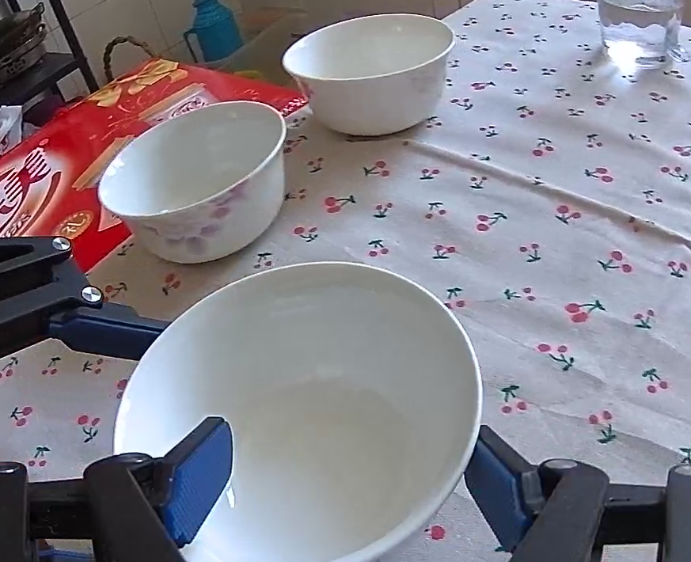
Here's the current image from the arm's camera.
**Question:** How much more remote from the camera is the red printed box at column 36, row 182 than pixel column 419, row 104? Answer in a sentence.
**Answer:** The depth of the red printed box at column 36, row 182 exceeds that of pixel column 419, row 104 by 6.5 inches.

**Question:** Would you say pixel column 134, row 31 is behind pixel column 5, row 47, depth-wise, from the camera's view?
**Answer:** yes

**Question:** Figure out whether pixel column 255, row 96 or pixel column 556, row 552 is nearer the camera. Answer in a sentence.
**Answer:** Between pixel column 255, row 96 and pixel column 556, row 552, the nearer to the camera turns out to be pixel column 556, row 552.

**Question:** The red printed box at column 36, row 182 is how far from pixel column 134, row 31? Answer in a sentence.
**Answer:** distance from pixel column 134, row 31 to the red printed box at column 36, row 182 is roughly 51.2 inches

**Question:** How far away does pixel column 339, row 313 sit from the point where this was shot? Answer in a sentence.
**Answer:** The camera sees pixel column 339, row 313 at a depth of 7.1 inches.

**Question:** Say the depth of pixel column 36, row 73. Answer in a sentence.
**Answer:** The camera is separated from pixel column 36, row 73 by 47.7 inches.

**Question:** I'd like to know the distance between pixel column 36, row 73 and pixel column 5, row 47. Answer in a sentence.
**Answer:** The 3D distance between pixel column 36, row 73 and pixel column 5, row 47 comes to 4.3 inches.

